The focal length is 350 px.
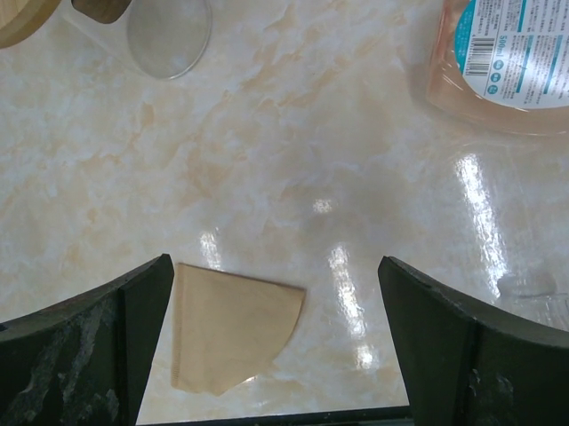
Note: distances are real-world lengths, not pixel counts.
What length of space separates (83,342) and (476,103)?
0.21 metres

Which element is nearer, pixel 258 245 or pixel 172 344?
pixel 258 245

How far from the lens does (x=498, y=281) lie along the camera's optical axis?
230mm

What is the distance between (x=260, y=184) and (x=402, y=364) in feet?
0.60

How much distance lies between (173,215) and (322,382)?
0.18 meters

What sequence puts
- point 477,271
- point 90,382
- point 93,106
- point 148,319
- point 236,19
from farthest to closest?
point 93,106 > point 236,19 > point 477,271 > point 148,319 > point 90,382

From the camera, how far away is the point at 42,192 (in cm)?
35.0

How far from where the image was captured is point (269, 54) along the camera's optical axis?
0.27 metres

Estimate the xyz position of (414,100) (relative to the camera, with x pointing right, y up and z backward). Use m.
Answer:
(0.089, 0.079, -0.237)

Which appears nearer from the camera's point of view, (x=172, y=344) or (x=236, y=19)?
(x=236, y=19)

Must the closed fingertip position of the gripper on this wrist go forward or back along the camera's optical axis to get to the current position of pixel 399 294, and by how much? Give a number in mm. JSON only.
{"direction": "back", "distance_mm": 24}

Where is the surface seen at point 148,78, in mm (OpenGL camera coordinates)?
(-119, 120, -301)

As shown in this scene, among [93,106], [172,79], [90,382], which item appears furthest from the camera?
[93,106]

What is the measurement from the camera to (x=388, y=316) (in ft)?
0.45

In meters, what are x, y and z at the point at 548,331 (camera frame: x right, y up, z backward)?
(0.058, -0.025, -0.075)

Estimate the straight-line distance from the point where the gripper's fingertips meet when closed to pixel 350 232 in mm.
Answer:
121

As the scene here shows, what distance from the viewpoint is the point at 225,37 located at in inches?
10.89

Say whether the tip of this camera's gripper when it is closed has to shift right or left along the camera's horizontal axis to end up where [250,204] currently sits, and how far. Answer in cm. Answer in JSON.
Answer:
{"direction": "left", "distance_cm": 2.4}

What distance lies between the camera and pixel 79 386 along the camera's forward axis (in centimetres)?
8.0

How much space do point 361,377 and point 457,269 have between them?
10.8 cm

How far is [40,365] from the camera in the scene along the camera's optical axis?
6.7 cm

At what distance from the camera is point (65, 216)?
343mm

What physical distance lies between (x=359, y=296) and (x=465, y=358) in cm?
18.0

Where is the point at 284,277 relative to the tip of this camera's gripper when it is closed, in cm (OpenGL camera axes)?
(0.4, -2.8, -12.7)

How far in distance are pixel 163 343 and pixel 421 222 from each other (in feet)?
0.81

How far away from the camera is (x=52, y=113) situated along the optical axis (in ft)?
1.11

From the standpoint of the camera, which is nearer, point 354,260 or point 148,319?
point 148,319
